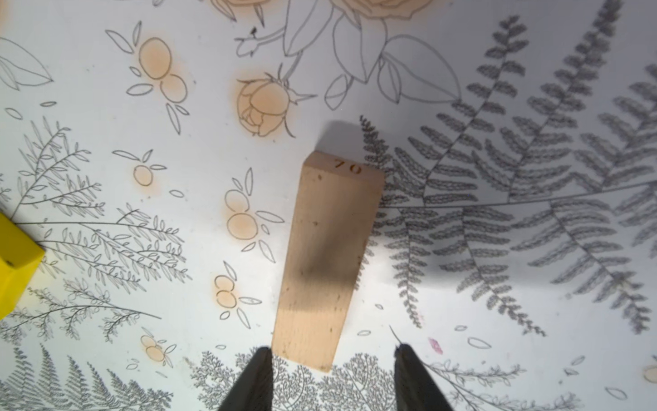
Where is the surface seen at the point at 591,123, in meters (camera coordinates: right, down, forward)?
(0.074, -0.021, 0.084)

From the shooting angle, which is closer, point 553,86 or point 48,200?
point 553,86

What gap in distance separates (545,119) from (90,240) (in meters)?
0.183

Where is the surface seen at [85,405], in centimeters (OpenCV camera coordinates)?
(-15.3, 11.7, 19.8)

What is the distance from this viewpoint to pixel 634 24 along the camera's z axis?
0.241ft

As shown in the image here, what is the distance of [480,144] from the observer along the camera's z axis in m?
0.092

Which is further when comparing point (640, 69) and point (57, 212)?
point (57, 212)

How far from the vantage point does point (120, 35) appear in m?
0.100

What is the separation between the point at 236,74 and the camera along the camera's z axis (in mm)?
98

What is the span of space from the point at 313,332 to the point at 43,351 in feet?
0.591

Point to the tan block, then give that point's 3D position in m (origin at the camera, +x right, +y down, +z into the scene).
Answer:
(328, 259), at (0.000, 0.016, 0.103)

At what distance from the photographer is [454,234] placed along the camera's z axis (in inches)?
4.11

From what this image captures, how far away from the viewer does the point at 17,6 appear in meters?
0.104

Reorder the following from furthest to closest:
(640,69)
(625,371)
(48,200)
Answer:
1. (48,200)
2. (625,371)
3. (640,69)

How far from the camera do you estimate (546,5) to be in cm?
7.5

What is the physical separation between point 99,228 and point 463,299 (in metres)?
0.155

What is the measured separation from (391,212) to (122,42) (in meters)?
0.107

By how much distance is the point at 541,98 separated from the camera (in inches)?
3.30
